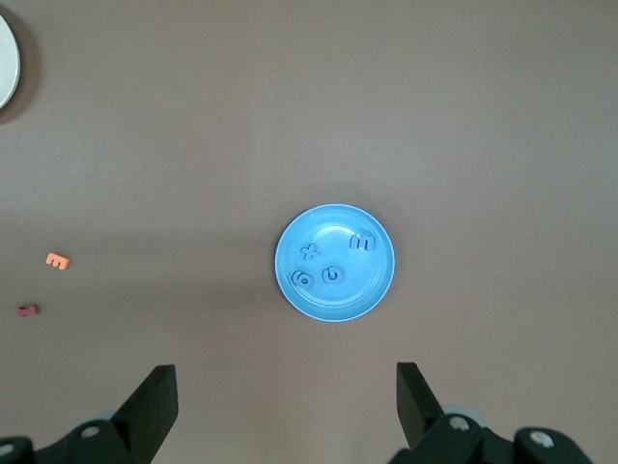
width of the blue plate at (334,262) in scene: 7.7 inches
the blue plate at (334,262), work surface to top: 0.7 inches
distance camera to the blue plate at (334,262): 25.1 inches
